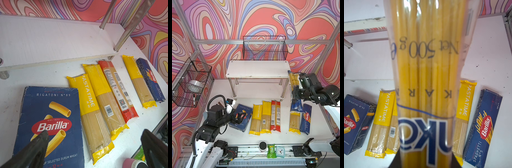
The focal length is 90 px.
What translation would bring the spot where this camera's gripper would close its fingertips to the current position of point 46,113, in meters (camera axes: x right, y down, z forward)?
(-0.101, 0.019, 0.155)

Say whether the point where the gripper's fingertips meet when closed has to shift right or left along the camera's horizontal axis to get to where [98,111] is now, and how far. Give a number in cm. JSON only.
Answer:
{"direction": "right", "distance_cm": 4.7}

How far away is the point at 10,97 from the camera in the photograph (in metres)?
0.307

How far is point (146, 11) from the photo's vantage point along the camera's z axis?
31.1 cm

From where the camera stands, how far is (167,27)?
1.836 ft

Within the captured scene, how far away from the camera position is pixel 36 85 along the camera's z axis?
1.128 ft

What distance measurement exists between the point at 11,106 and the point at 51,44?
223mm

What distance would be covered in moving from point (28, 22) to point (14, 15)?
187mm

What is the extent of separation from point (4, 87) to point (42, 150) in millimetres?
306

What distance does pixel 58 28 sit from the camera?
0.411 m

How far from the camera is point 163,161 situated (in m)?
0.061

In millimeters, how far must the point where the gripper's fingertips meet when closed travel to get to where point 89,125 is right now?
224

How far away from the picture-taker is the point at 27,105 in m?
0.244

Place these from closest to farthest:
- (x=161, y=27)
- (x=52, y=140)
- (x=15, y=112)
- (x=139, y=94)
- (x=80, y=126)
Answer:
(x=52, y=140) < (x=80, y=126) < (x=15, y=112) < (x=139, y=94) < (x=161, y=27)

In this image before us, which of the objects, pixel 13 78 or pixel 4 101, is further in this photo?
pixel 13 78

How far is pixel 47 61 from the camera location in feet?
1.062

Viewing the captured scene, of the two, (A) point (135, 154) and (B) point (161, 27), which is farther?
(B) point (161, 27)

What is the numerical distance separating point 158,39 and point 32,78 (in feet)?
2.697

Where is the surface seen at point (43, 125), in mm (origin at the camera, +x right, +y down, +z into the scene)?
(-92, 91, 234)

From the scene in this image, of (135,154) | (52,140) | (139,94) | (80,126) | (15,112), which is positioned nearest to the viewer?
(52,140)

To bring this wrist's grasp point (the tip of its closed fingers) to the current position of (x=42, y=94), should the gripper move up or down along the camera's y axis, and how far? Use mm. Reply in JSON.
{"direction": "up", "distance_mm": 23}

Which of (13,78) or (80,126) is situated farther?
(13,78)

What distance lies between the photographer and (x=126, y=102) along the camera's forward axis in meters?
0.381

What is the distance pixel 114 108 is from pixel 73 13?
585 millimetres

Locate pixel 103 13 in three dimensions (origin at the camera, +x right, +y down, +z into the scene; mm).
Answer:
(148, -491, 678)

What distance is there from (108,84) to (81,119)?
191mm

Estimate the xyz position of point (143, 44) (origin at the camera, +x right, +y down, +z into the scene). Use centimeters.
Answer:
(49.7, -30.8, 71.8)
